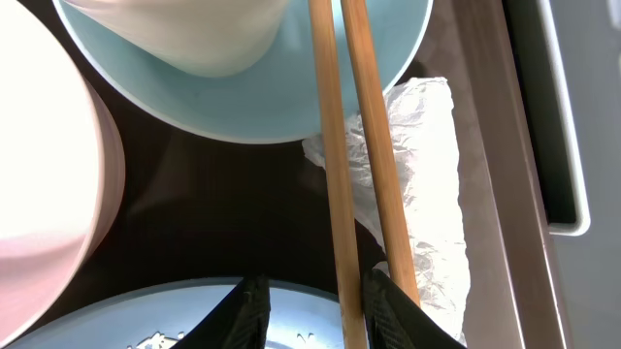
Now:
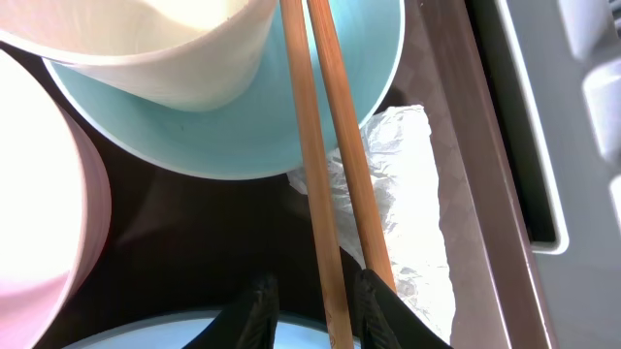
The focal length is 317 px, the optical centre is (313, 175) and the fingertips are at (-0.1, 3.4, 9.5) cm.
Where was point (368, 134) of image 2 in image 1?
[388, 105]
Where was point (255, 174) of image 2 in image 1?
[271, 140]
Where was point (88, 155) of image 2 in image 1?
[104, 121]
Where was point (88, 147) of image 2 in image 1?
[103, 112]
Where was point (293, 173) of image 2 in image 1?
[309, 143]
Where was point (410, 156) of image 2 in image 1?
[432, 129]
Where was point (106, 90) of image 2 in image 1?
[118, 43]
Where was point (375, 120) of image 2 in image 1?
[397, 91]
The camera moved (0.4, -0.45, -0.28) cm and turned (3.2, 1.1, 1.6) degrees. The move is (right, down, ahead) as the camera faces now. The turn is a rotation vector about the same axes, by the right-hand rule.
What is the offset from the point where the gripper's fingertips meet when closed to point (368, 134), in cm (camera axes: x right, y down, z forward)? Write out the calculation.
Match in image 1: (388, 105)
Lens distortion: small
Without the rotation = (388, 105) rotated by (-3.2, -1.1, -1.6) degrees = (379, 122)
Disparity in y = 122 - 134 = -12 px
Pixels from centre = 122 - 175 = -53 px
Depth = (focal length * move down - pixels from centre * move ahead) / disparity = (317 * (-0.45) - (-53) * (-0.28)) / (-12) = (-142.65 - 14.84) / (-12) = -157.49 / (-12) = 13.1 cm
Right of the camera = (x - centre x) * depth / focal length = (368 - 313) * 13.1 / 317 = 2.3 cm
Down from the camera = (y - centre y) * depth / focal length = (134 - 175) * 13.1 / 317 = -1.7 cm
Offset = (right, down, depth) - fingertips = (2.3, -1.7, 13.1) - (-0.1, 3.4, 9.5) = (2.4, -5.1, 3.6) cm
Between the fingers? no
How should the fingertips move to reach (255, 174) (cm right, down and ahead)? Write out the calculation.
Match in image 1: (271, 140)
Lens distortion: small, but the point shifts too little to triangulate reliably
Depth ~ 9.6 cm
Right of the camera = (x - centre x) * depth / focal length = (255 - 313) * 9.6 / 317 = -1.8 cm
Down from the camera = (y - centre y) * depth / focal length = (174 - 175) * 9.6 / 317 = 0.0 cm
Offset = (right, down, depth) - fingertips = (-1.8, 0.0, 9.6) - (-0.1, 3.4, 9.5) = (-1.7, -3.4, 0.1) cm
Between the fingers? no
